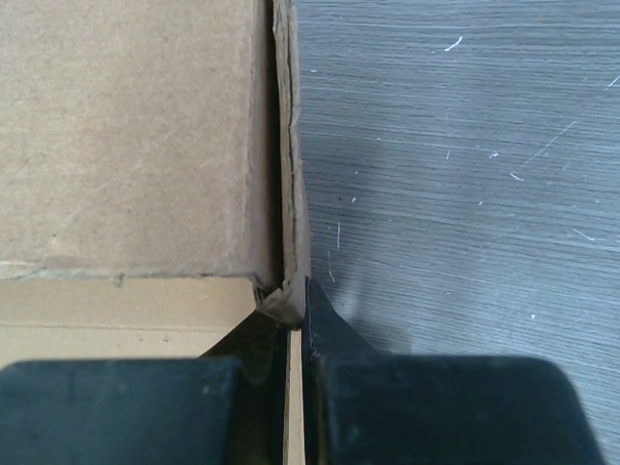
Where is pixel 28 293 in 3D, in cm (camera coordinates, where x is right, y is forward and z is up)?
(-18.5, 25.6, -4.0)

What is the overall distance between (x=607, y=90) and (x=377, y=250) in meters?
0.154

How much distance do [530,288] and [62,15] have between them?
0.805 feet

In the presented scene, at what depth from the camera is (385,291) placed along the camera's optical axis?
25.3 cm

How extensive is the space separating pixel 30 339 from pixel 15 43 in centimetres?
23.8

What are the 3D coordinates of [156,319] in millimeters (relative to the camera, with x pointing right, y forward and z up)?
(-97, 250, -55)

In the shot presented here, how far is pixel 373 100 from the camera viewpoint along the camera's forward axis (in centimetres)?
25.7

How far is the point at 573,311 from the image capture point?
0.742ft

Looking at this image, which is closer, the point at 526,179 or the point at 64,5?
the point at 64,5

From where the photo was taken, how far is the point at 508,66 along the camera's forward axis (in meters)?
0.238

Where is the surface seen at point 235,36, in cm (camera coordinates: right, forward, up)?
(-1.6, 8.3, 4.1)

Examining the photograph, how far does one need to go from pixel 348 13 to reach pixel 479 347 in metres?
0.225

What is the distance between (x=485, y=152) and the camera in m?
0.240

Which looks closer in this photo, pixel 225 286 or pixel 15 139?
pixel 15 139

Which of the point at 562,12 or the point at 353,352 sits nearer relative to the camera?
the point at 353,352

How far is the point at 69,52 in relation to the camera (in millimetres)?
85

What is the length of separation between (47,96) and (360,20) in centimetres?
22.6

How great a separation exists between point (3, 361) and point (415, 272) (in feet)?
0.915

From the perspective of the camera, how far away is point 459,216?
0.796 feet

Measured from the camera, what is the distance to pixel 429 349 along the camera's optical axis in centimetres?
24.5

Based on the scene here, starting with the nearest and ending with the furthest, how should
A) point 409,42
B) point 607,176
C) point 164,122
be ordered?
point 164,122 < point 607,176 < point 409,42

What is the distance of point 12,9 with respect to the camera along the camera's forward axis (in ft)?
0.291

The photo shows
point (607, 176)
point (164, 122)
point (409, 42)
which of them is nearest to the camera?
point (164, 122)
